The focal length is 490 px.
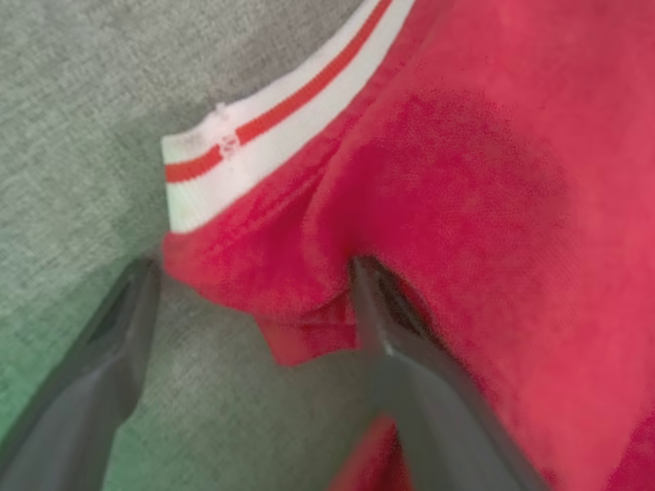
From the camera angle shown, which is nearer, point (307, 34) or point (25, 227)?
point (25, 227)

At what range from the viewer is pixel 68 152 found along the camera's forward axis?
0.252 ft

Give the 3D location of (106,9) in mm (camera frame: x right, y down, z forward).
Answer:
(-38, -40, 75)

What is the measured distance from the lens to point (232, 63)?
9.1cm

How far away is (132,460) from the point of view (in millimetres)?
100

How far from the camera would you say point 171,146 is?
86mm

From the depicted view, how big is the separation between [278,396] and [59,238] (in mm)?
64

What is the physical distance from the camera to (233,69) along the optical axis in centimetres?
9.1

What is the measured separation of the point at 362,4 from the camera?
105 millimetres

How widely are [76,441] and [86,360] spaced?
1.2 centimetres

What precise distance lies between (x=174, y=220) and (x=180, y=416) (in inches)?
1.76

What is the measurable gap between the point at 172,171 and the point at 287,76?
0.104ft

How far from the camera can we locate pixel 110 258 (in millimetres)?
86

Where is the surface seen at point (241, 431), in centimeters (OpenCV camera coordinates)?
(-2.0, 4.3, 11.5)

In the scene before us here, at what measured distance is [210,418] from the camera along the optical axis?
109 millimetres

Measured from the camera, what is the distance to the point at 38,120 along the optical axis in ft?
0.24

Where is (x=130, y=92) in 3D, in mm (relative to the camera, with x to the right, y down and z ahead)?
(-35, -27, 81)
